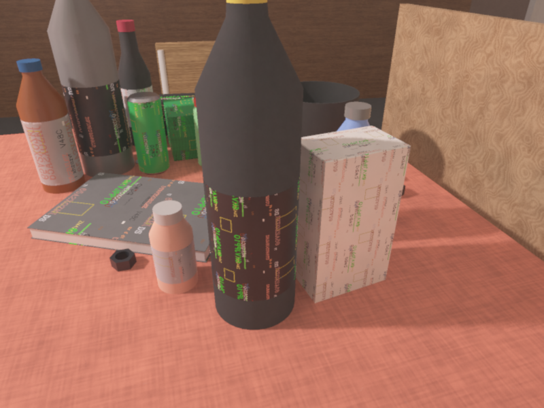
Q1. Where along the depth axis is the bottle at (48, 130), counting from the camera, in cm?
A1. 60.1 centimeters

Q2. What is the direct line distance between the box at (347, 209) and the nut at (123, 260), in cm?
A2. 27.5 centimeters

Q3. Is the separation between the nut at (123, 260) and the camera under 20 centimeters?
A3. no

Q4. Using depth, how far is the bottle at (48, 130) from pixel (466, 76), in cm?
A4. 77.0 centimeters

